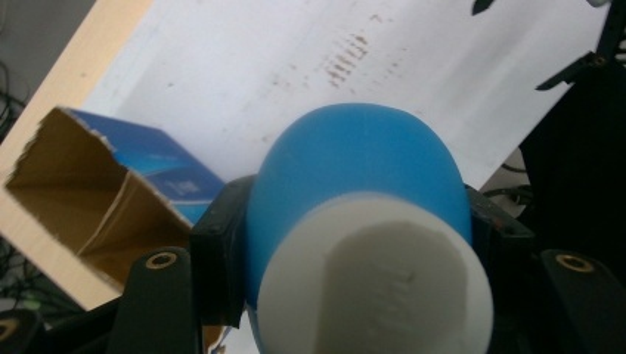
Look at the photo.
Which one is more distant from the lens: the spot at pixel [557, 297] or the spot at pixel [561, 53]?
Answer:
spot at pixel [561, 53]
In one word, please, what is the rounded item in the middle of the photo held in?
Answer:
Gripper
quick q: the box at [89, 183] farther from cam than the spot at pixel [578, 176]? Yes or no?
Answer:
no
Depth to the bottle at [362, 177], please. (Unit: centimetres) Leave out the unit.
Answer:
7.0
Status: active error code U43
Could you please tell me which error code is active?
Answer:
The active error code is U43.
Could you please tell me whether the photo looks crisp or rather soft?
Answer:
The photo looks rather soft, with slightly blurry detail.
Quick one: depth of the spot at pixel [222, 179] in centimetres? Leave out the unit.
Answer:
44.4
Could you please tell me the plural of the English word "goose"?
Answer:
It is "geese".
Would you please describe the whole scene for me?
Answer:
A gripper with black jaws is holding a rounded blue object with a whitish end, close to the camera. Below it is a light wooden surface partly covered by a white sheet with brownish marks, and an open cardboard box with a blue printed side sits to the left. Some dark cables are visible around the edges.
